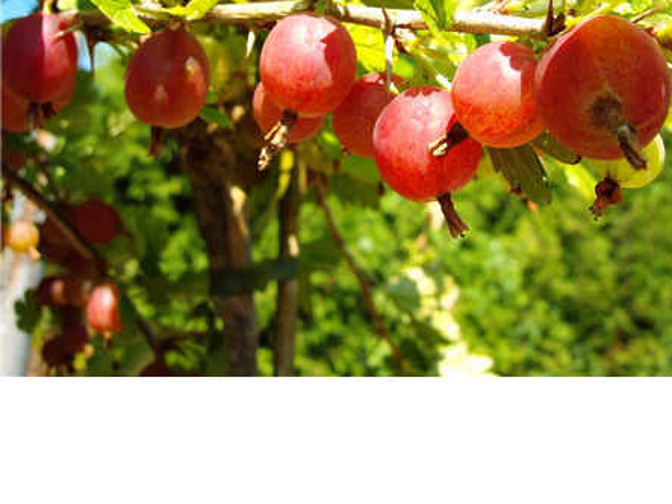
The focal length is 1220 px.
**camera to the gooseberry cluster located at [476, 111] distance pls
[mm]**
181 mm

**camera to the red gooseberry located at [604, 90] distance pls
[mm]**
171 mm

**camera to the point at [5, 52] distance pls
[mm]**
231 mm

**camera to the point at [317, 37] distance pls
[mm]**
197 mm

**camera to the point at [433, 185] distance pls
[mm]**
190 mm

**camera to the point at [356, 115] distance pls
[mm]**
209 mm

